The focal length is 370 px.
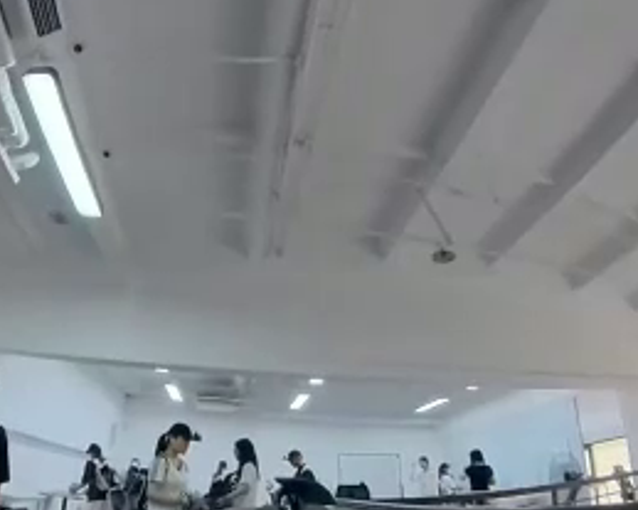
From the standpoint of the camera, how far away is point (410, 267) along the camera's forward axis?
4399 mm

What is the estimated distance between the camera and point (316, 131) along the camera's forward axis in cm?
308.6

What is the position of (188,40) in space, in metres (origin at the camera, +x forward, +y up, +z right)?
(2.279, 1.456, -0.836)

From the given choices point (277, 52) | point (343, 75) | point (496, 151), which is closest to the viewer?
point (277, 52)

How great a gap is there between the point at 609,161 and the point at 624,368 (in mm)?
3000

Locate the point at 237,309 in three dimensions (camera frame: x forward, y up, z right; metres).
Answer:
(3.664, -0.541, -0.823)

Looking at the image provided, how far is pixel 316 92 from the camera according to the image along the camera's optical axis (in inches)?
98.68

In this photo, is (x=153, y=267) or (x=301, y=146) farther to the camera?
(x=153, y=267)

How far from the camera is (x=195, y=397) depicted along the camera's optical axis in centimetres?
498.8

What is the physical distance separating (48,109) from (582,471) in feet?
22.976

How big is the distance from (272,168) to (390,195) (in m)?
1.299

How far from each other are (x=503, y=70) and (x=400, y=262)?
7.899ft

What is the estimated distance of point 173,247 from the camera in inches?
152.45

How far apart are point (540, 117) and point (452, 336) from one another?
2419mm

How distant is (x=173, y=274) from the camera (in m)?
3.704

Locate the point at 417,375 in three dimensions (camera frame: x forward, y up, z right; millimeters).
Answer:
(3755, -1259, 1064)

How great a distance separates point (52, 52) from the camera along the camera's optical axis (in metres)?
1.911

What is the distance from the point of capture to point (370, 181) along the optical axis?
11.803 feet

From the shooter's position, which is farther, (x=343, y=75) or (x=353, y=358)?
(x=353, y=358)

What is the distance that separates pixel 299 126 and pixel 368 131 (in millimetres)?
695

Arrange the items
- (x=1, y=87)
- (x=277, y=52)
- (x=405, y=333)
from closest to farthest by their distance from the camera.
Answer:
(x=1, y=87), (x=277, y=52), (x=405, y=333)

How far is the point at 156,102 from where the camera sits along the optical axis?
260.7 centimetres

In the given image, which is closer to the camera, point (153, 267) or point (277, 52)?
point (277, 52)
